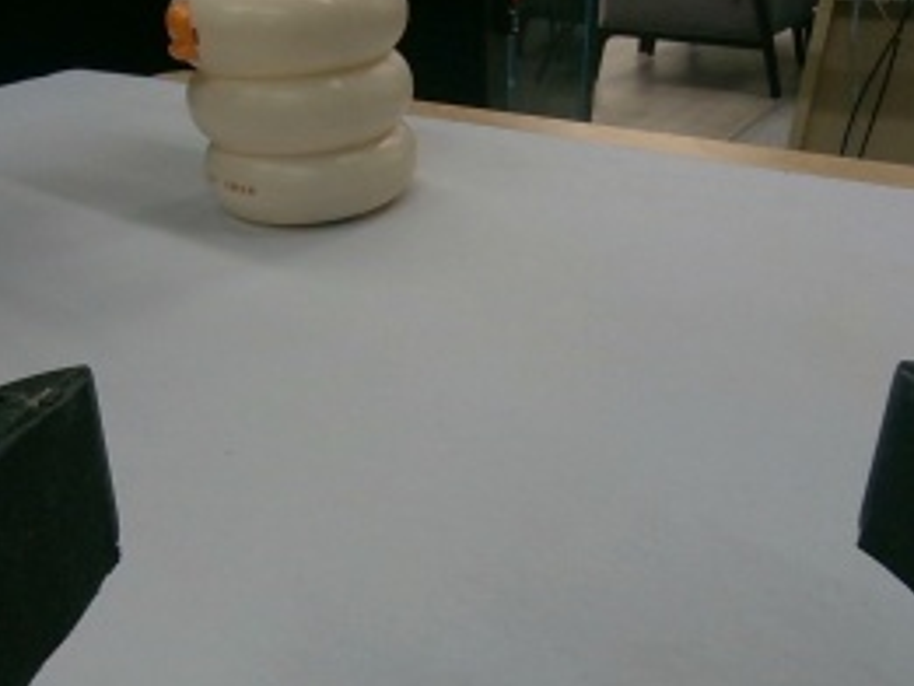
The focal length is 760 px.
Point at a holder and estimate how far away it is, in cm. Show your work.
Pixel: (295, 92)
Opposite edges: (190, 105), (407, 105)
Apparent span = 407 − 190 = 217 px
True span ≈ 9.4 cm
Distance from the camera = focal length × true span / apparent span = 760 × 9.4 / 217 = 32.9 cm
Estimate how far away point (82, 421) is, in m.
0.081
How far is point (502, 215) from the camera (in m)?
0.355
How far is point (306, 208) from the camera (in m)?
0.339
